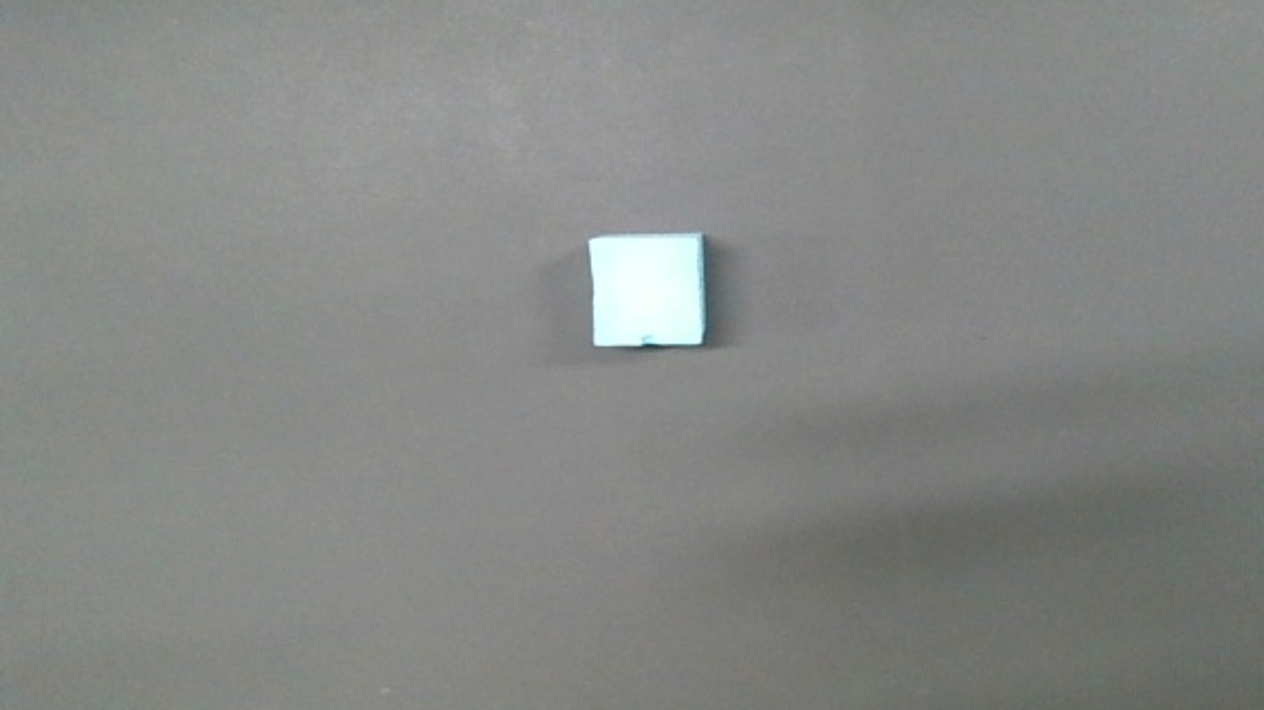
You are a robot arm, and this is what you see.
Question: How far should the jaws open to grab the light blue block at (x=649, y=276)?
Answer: 2.4 inches

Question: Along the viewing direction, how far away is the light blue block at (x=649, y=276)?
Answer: About 19.0 inches.

